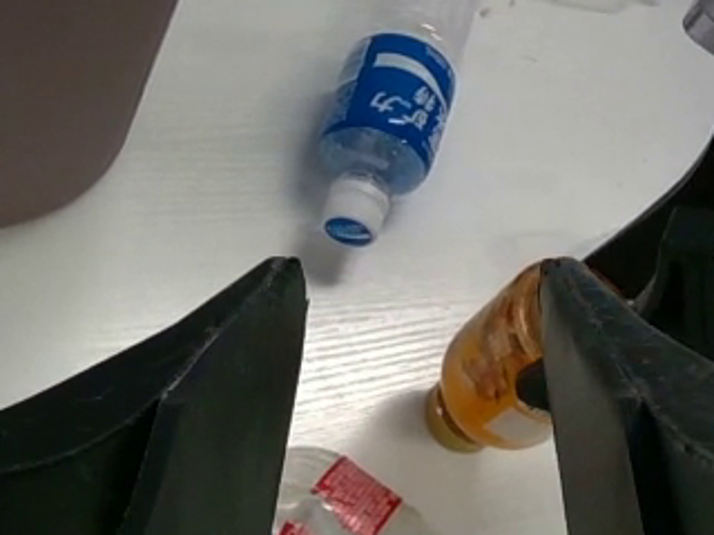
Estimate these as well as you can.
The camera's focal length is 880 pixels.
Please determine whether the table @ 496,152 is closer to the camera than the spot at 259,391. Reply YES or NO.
NO
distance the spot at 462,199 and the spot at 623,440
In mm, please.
436 mm
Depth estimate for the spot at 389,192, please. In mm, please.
449 mm
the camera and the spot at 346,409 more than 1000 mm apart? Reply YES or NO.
NO
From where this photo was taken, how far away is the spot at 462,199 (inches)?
20.0 in
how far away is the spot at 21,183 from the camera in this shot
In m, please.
0.379 m
